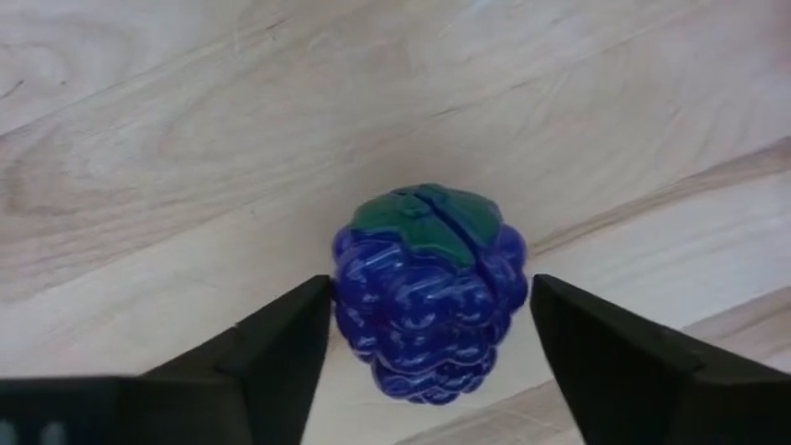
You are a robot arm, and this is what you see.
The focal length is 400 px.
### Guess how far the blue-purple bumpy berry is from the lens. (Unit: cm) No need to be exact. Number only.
8

